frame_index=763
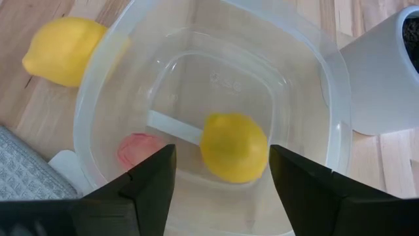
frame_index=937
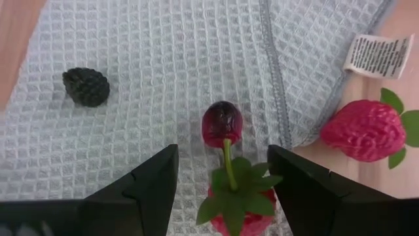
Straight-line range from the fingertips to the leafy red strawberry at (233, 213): 3 centimeters.
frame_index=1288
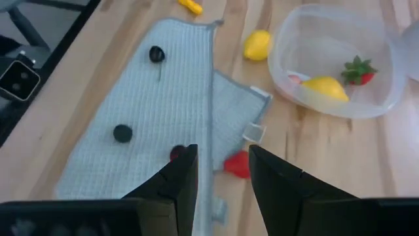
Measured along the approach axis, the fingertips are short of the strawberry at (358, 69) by 20 centimeters.
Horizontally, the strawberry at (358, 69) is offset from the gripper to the right.
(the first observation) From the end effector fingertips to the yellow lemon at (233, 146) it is 3 centimeters.
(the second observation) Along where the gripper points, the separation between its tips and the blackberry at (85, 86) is 2 centimeters.
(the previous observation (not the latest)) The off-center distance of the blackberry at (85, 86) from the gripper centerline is 8 centimeters to the left.
